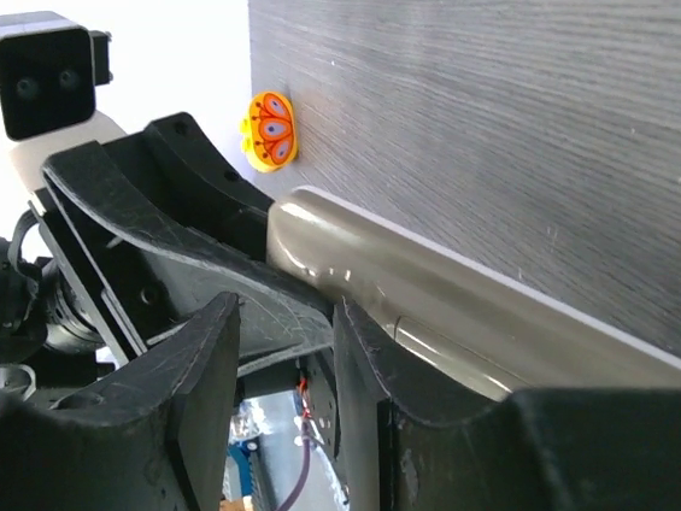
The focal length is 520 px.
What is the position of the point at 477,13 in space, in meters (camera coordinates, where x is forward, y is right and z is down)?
(0.190, 0.049, -0.087)

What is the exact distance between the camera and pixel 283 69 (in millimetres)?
441

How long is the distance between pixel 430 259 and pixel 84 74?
16.3 cm

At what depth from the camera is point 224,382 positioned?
10.9 cm

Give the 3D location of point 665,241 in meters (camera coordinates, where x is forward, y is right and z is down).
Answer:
(0.135, 0.080, -0.003)

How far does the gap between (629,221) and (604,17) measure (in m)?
0.054

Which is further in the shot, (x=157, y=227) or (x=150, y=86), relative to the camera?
(x=150, y=86)

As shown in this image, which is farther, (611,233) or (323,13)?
(323,13)

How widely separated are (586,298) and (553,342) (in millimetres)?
43

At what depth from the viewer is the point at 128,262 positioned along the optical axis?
7.42 inches

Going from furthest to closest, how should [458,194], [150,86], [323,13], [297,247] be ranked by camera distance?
[150,86] > [323,13] > [458,194] > [297,247]

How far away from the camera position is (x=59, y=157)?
0.177m

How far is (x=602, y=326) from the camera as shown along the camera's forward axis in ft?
0.426

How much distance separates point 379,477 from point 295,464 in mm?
598

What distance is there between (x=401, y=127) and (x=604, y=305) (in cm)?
13.4

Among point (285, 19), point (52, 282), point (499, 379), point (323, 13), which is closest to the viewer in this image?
point (499, 379)

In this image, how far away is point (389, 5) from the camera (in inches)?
9.79

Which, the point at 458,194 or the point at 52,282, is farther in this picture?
the point at 52,282

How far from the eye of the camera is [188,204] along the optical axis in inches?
8.39

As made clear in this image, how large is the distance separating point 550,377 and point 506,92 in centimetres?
10.0

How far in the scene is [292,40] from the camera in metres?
0.409

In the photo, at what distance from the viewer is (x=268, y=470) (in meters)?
0.834

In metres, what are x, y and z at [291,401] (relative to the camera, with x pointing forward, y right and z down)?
(0.588, -0.057, 0.165)
